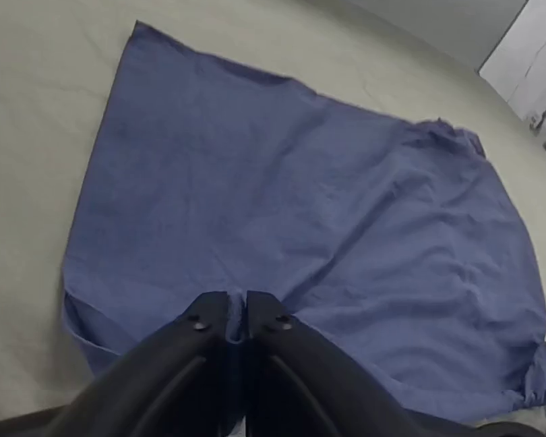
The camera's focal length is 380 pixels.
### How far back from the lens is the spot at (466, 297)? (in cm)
Roughly 38.8cm from the viewpoint.

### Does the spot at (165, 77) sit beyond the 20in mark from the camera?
no

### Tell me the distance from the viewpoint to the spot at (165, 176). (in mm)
The depth is 296mm.

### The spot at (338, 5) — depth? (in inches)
36.2in or so.

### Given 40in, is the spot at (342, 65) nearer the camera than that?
yes

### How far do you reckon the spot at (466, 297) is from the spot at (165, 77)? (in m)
About 0.400m.

